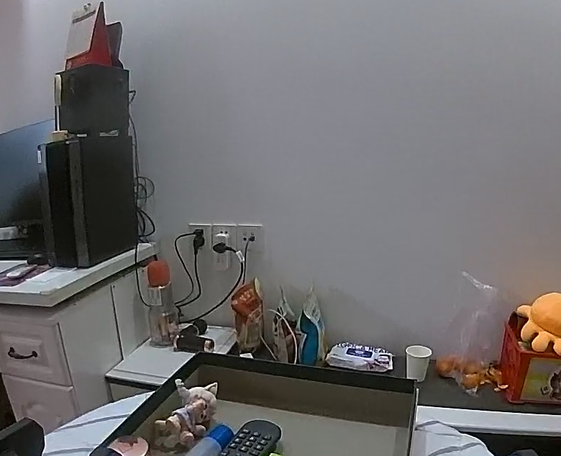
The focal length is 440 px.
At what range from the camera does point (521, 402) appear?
3.265 ft

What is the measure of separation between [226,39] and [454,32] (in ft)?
2.206

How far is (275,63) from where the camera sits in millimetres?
1274

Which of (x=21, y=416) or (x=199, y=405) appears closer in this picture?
(x=199, y=405)

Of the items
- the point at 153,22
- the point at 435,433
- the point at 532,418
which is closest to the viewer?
the point at 435,433

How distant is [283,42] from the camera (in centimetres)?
125.9

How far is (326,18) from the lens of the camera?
3.992 feet

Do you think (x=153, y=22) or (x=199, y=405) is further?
(x=153, y=22)

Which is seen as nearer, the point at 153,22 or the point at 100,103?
the point at 100,103

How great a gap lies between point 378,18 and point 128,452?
1238 millimetres

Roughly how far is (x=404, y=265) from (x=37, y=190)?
122.9cm

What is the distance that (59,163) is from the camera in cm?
111.9

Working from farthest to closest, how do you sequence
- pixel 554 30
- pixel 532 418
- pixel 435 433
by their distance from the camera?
pixel 554 30, pixel 532 418, pixel 435 433

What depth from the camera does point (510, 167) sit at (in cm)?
113.5

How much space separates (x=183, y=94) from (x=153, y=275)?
0.578m

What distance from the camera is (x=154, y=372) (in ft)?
3.778

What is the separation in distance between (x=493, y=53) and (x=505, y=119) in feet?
0.651

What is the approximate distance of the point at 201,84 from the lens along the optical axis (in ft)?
4.407

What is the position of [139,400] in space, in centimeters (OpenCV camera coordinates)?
(-18.9, 21.8, 52.9)

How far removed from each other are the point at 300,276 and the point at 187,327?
38.5 centimetres

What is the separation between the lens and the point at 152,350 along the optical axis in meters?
1.277

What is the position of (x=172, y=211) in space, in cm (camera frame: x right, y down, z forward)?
(-35.5, -6.4, 144.0)

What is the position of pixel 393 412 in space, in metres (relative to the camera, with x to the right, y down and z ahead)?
(0.130, 0.208, 0.465)
